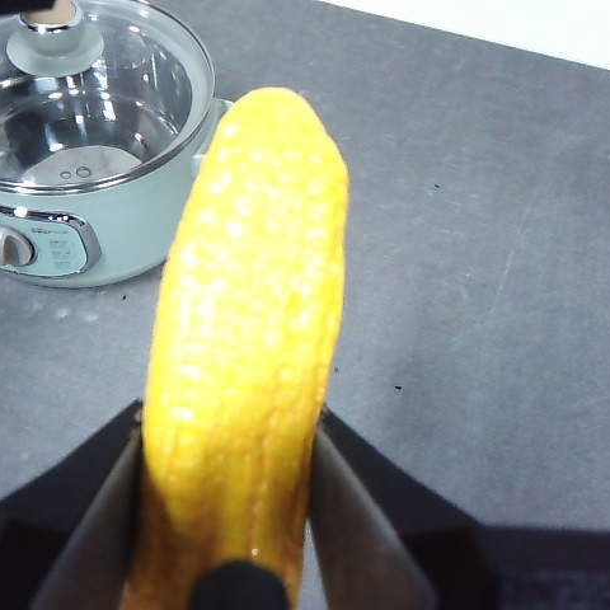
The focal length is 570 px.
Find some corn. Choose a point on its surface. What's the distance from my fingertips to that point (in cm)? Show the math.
Where the fingertips would meet: pixel (231, 413), depth ≈ 13.4 cm
Corn: pixel (250, 298), depth ≈ 10.1 cm
Ahead = object depth - fingertip depth = 10.1 - 13.4 = -3.3 cm
Right of the fingertips ≈ 0.4 cm
Down from the fingertips ≈ -2.7 cm
Total distance = √(ahead² + right² + down²) = √((-3.3)² + 0.4² + (-2.7)²) = 4.3 cm
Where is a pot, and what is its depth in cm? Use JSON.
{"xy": [61, 126], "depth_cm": 55.7}
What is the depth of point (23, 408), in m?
0.448
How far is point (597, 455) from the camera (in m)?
0.462
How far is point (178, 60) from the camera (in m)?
0.494
